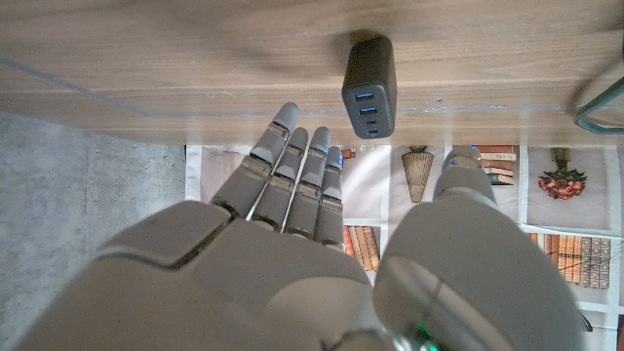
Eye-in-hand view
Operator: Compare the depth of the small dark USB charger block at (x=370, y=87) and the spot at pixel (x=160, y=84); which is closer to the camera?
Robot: The small dark USB charger block at (x=370, y=87).
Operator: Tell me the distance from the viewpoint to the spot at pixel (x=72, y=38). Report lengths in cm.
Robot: Around 16.0 cm.
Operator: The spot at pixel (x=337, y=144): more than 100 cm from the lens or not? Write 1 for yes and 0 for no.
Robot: 0
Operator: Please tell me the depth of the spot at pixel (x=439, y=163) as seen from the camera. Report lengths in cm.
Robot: Around 54.5 cm.
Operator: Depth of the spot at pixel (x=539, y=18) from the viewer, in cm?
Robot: Around 13.3 cm.
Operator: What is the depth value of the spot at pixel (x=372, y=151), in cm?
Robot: Around 56.0 cm.
